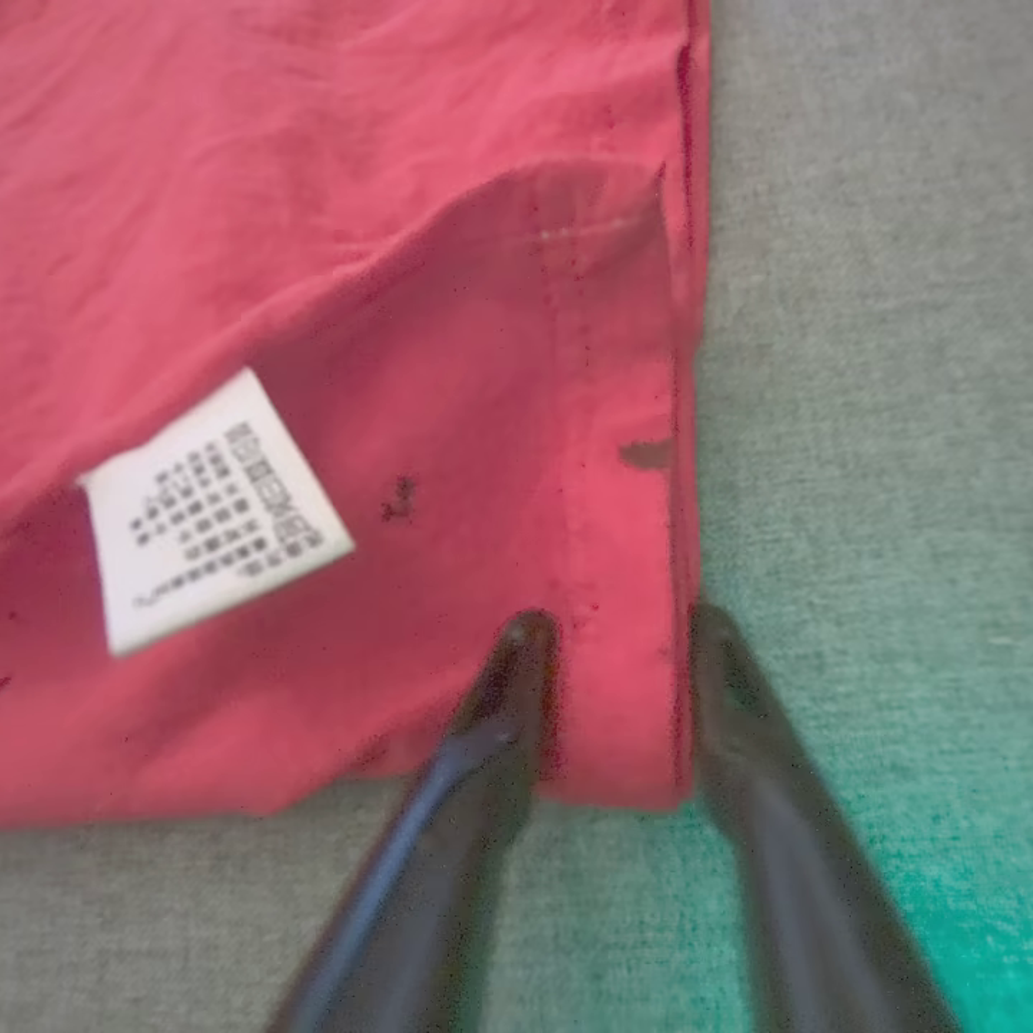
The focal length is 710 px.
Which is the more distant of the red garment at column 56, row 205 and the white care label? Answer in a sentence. That's the red garment.
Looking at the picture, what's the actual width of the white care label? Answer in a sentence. I'd say 0.026 m.
